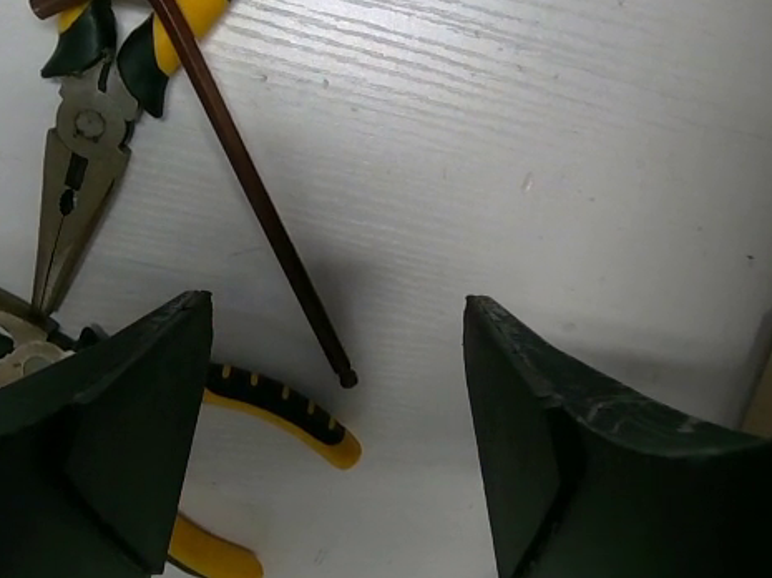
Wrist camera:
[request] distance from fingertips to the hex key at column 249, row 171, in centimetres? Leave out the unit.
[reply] 6.2
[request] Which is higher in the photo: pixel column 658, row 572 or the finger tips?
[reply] the finger tips
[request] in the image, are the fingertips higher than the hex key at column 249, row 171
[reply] no
